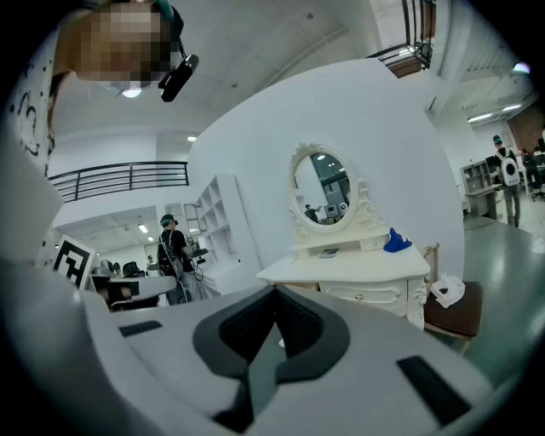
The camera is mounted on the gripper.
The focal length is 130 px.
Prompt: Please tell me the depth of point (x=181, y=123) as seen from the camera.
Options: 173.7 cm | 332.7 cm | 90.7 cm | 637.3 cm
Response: 332.7 cm

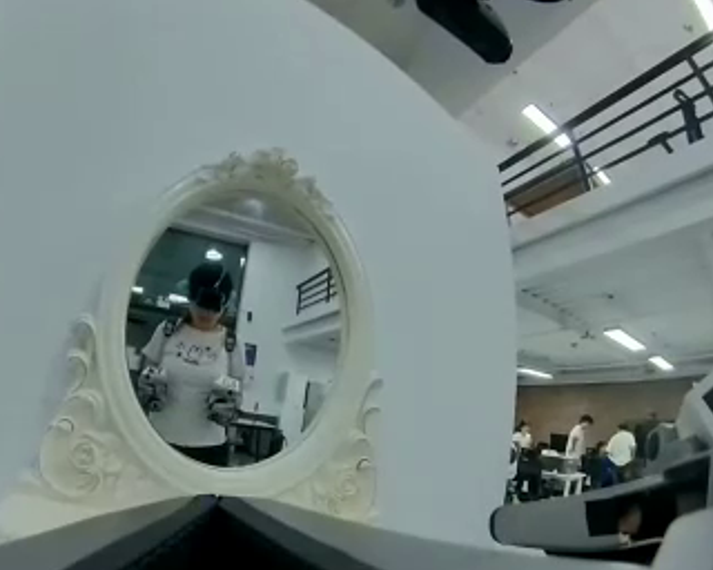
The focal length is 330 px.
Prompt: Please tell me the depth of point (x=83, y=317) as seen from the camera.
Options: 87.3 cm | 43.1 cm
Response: 43.1 cm

